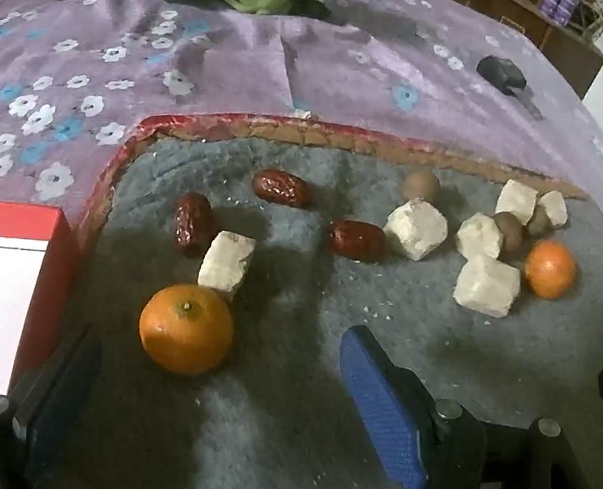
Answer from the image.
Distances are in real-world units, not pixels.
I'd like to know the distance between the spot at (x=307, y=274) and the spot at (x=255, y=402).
61 mm
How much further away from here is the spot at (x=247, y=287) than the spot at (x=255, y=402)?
27 mm
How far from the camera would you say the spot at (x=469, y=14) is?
517 mm
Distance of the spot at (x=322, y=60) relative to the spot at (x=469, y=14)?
417 mm
